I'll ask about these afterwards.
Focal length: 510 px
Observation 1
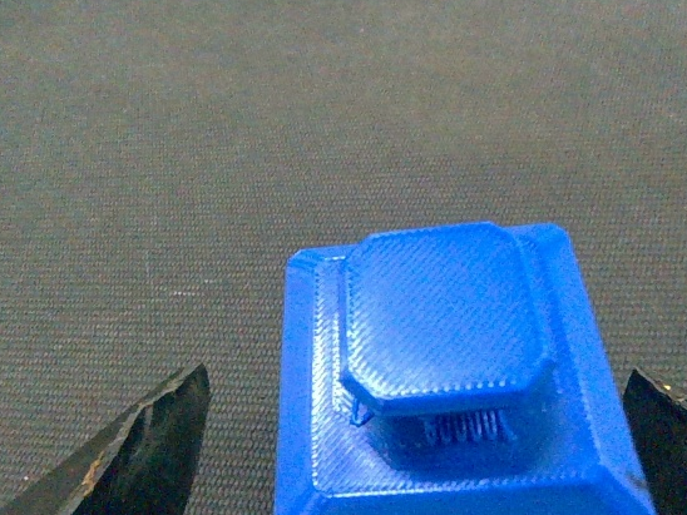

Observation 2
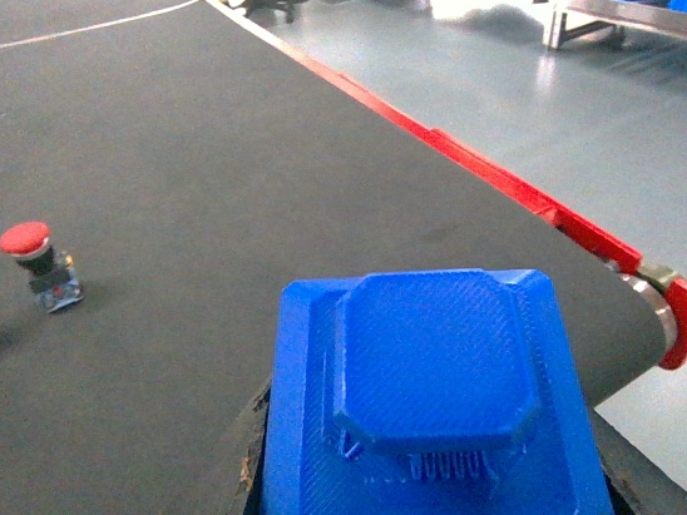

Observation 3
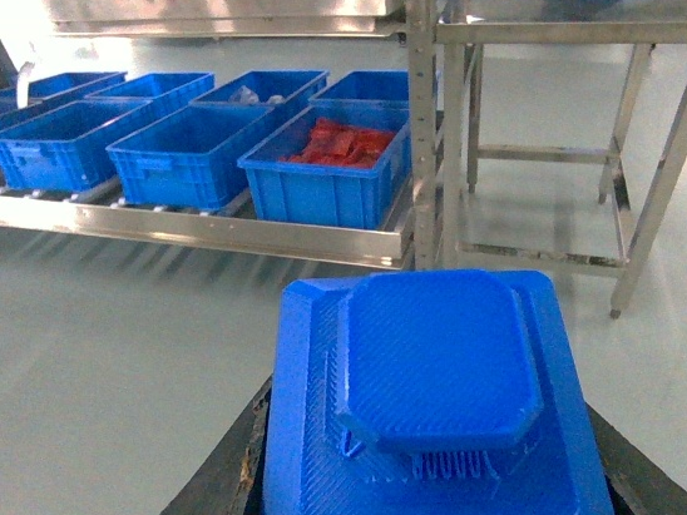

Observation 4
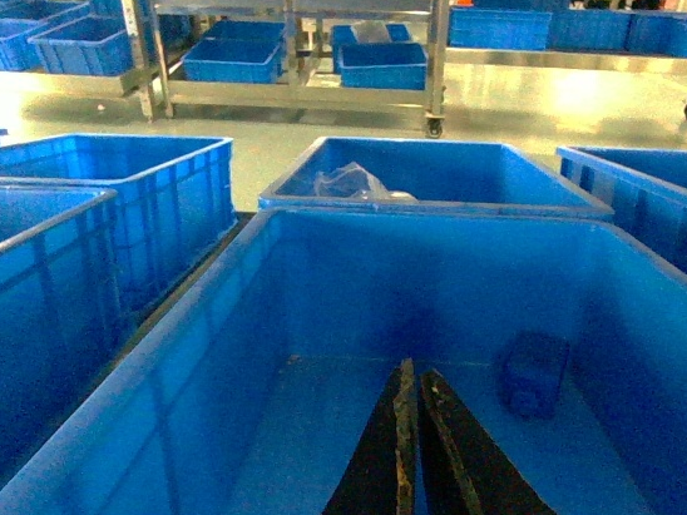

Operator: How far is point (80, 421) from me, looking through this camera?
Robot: ~19.1 centimetres
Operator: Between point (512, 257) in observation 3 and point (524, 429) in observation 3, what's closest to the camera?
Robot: point (524, 429) in observation 3
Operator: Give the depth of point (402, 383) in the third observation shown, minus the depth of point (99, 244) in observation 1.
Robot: -12.8 centimetres
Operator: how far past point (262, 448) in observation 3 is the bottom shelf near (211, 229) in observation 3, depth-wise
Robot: ~128.2 centimetres
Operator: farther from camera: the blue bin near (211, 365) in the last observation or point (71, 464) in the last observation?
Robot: the blue bin near (211, 365) in the last observation
